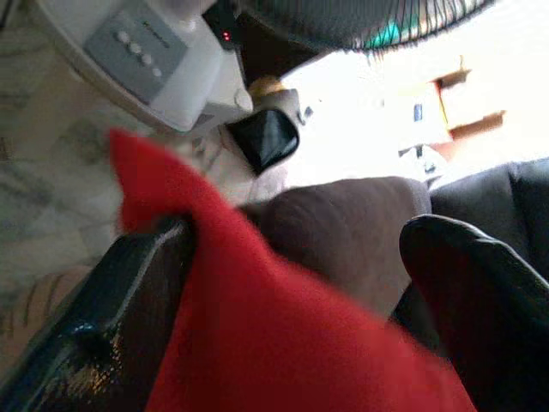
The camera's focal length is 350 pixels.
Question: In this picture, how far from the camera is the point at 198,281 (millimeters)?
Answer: Roughly 93 mm.

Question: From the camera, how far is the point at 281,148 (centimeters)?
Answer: 104.8 cm or so.

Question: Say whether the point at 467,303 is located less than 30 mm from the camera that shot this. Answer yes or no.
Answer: No.

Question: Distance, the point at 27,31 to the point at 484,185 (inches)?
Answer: Close to 44.0 in.

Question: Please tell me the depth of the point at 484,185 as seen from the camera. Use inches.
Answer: Roughly 31.2 in from the viewpoint.

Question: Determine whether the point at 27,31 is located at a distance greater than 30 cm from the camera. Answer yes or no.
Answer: Yes.

